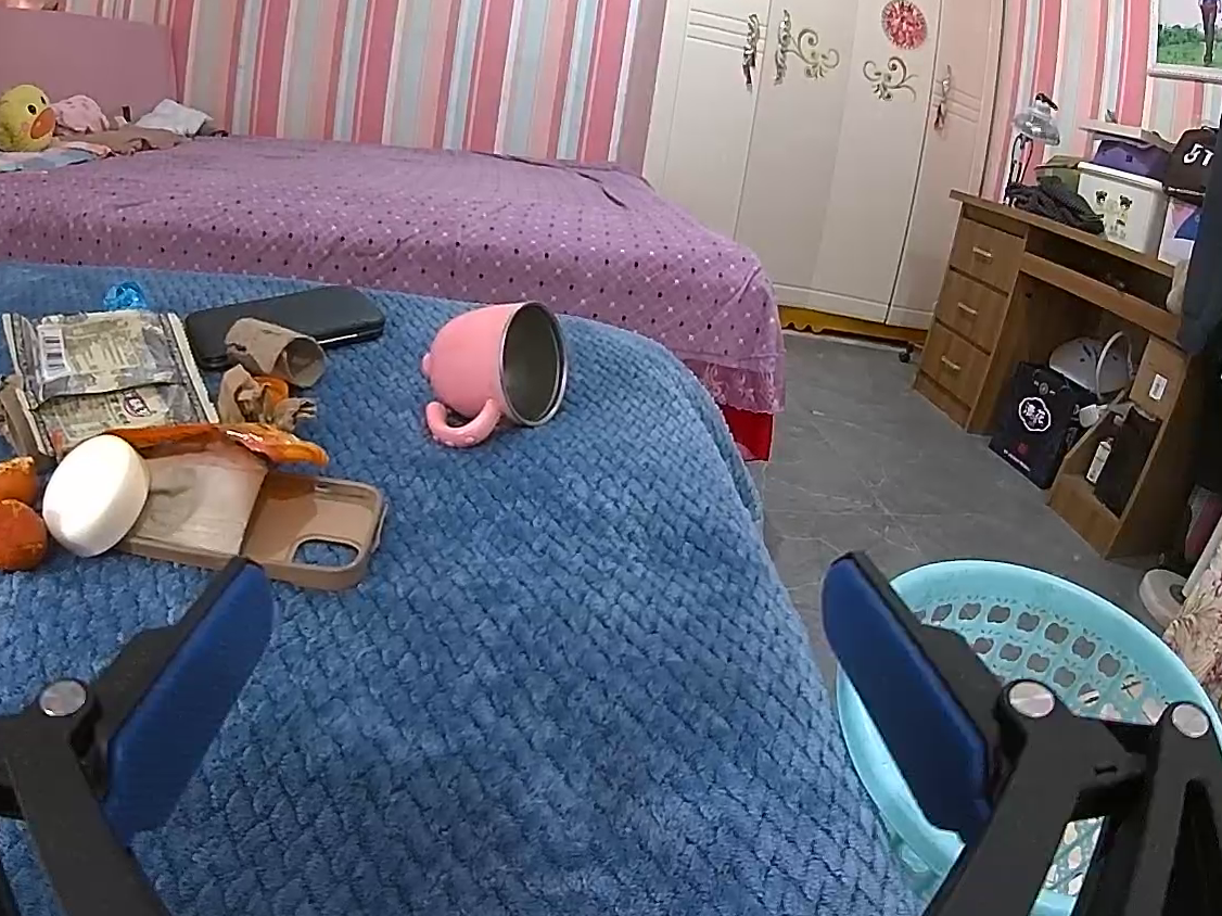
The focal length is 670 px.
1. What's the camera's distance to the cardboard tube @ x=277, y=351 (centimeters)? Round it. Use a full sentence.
From the viewpoint of this photo, the cardboard tube @ x=277, y=351 is 40 centimeters away.
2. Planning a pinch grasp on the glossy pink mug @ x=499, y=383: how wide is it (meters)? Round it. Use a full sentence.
The glossy pink mug @ x=499, y=383 measures 0.10 meters across.
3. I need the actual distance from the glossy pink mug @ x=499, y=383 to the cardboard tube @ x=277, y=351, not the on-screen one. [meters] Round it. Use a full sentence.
The segment joining the glossy pink mug @ x=499, y=383 and the cardboard tube @ x=277, y=351 has a length of 0.14 meters.
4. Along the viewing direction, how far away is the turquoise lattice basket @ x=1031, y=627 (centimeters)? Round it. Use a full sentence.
The turquoise lattice basket @ x=1031, y=627 has a depth from the camera of 31 centimeters.
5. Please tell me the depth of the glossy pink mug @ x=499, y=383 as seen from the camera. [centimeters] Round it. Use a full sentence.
The camera is separated from the glossy pink mug @ x=499, y=383 by 39 centimeters.
